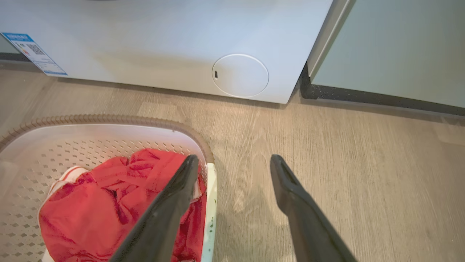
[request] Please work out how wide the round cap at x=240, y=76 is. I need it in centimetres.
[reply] 10.8
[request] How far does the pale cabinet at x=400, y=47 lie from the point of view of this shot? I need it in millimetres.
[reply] 264
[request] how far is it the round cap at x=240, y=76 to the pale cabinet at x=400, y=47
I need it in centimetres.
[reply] 25.8
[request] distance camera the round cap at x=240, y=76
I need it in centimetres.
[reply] 34.8
